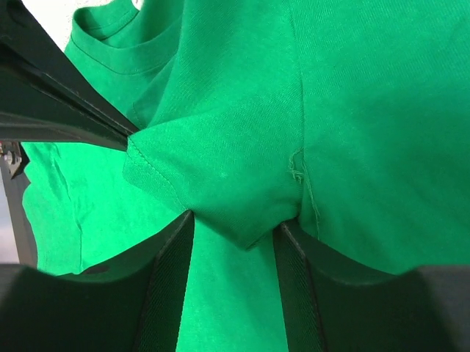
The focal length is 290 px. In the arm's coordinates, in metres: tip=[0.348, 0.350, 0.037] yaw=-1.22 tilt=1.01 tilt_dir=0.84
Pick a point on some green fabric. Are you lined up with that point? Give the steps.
Green fabric: at (319, 110)
Spot straight below the gripper: (232, 216)
Offset right in the image ≈ 0.043 m
Offset up in the image ≈ 0.050 m
Image right, in the arm's axes = (cos(yaw), sin(yaw)) = (cos(-1.22), sin(-1.22)) = (0.344, -0.939)
Image up, in the arm's axes = (-sin(yaw), cos(yaw)) = (0.939, 0.344)
Move = offset right × image right + offset up × image up = 0.043 × (0.344, -0.939) + 0.050 × (0.939, 0.344) = (0.062, -0.023) m
Target = tip + move = (0.348, 0.350) + (0.062, -0.023) = (0.410, 0.327) m
Distance to move = √(0.062² + (-0.023)²) = 0.066 m
Lined up (within 0.02 m)? 0.066 ≥ 0.02, so no
